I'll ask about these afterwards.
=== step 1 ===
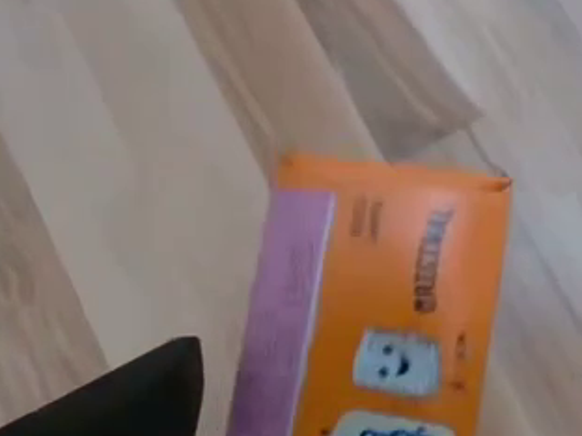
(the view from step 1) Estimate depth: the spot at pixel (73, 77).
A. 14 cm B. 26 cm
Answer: B. 26 cm
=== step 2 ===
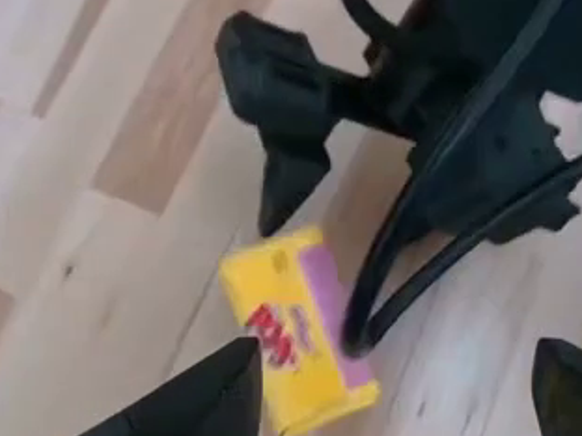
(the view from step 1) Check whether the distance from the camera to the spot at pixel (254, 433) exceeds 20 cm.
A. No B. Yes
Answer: A. No
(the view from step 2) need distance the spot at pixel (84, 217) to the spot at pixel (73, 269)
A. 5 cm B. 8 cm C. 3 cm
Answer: C. 3 cm
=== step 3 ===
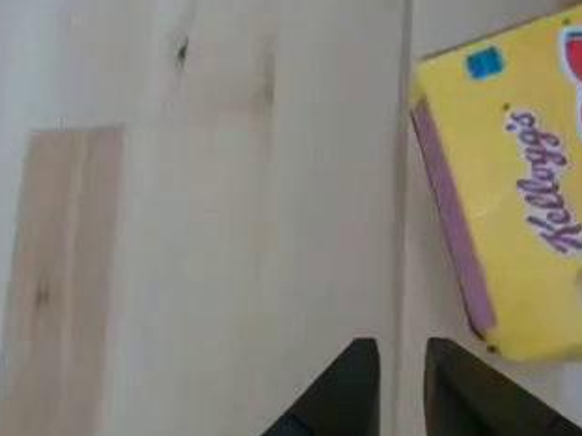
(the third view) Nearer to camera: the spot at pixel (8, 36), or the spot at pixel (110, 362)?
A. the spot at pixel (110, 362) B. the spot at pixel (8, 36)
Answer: A. the spot at pixel (110, 362)
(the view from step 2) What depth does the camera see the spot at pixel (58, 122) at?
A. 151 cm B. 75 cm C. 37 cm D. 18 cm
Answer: C. 37 cm
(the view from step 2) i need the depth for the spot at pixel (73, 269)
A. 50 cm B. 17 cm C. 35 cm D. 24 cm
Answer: C. 35 cm
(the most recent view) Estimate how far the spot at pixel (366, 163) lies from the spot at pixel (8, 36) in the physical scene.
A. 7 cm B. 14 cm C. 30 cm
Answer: B. 14 cm
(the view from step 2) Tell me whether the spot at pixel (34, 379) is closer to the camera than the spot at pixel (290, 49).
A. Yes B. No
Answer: B. No
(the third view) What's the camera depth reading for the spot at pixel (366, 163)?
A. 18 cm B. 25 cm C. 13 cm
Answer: A. 18 cm
